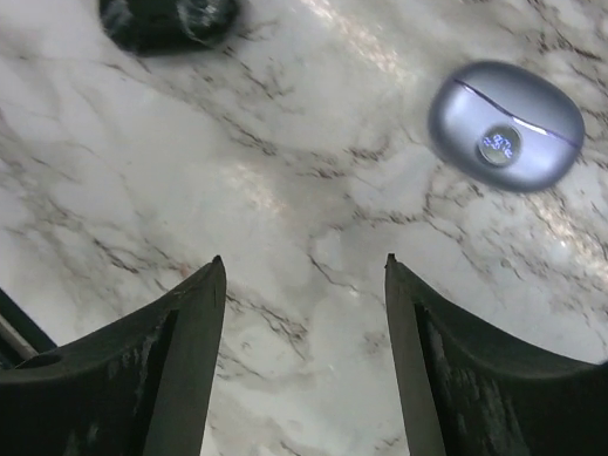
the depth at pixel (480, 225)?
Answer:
212 millimeters
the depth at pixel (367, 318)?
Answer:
232 millimeters
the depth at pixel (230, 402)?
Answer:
257 millimeters
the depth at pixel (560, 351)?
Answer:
216 millimeters
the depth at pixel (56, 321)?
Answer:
269 millimeters
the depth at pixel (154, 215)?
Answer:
244 millimeters
